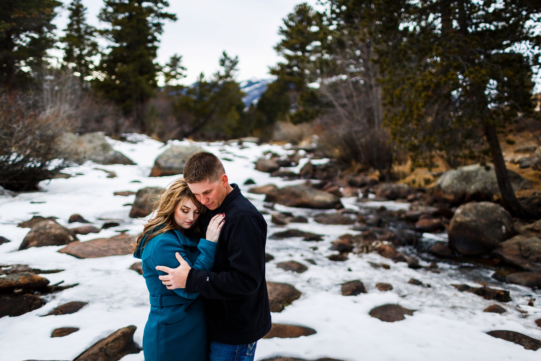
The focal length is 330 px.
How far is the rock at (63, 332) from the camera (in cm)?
277.3
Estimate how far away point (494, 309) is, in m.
3.510
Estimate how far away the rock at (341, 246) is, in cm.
545.3
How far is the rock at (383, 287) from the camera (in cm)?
409.0
